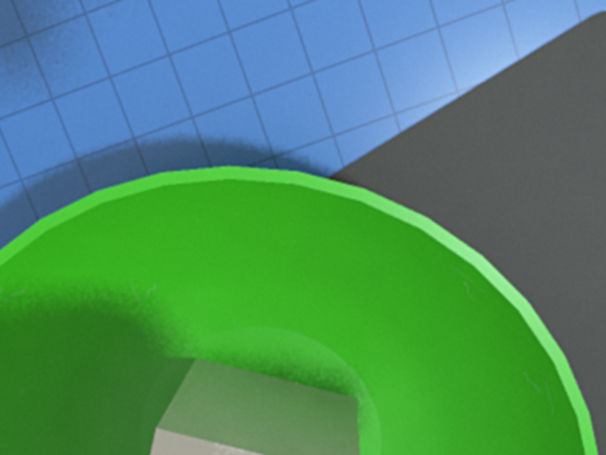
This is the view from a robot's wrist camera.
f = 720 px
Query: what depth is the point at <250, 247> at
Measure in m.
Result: around 0.212 m
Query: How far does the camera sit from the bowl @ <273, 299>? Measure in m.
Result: around 0.228 m
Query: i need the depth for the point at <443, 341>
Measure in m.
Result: around 0.212 m
